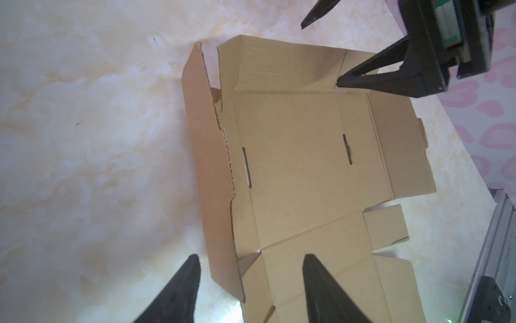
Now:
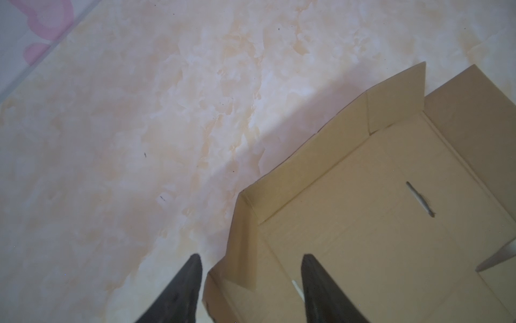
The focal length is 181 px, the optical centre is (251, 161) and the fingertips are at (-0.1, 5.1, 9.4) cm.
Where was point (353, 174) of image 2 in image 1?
[314, 110]
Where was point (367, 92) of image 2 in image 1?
[347, 50]
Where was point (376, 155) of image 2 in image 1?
[332, 107]
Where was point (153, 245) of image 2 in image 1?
[125, 69]
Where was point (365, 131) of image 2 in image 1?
[334, 80]
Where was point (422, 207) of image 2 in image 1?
[346, 155]
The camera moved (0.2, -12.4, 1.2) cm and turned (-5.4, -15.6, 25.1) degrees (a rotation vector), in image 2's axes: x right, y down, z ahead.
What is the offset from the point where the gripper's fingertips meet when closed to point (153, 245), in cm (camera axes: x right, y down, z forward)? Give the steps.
Same point in image 1: (125, 69)
Lens distortion: small, but non-square pixels can throw off triangulation
Estimated depth ≈ 17.6 cm
Right of the camera ≈ -9.5 cm
Down from the camera ≈ 7.6 cm
Offset = (right, down, depth) − fingertips = (-9.5, 7.6, 17.6) − (-0.1, 5.1, 9.4) = (-9.4, 2.5, 8.2) cm
Between the fingers? no
